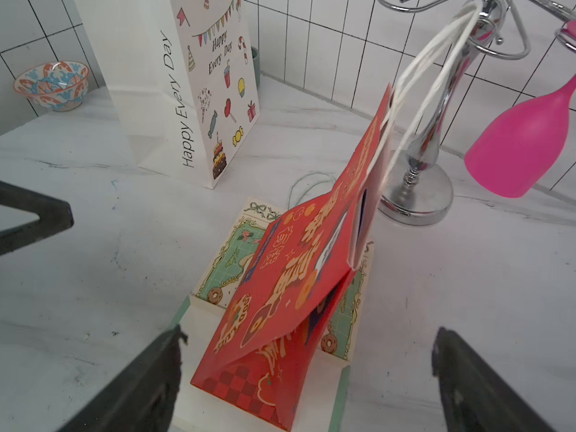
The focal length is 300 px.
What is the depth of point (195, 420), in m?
0.294
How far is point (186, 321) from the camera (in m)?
0.352
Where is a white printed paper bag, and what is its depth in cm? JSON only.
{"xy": [165, 24], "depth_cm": 33.2}
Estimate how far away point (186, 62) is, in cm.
35.6
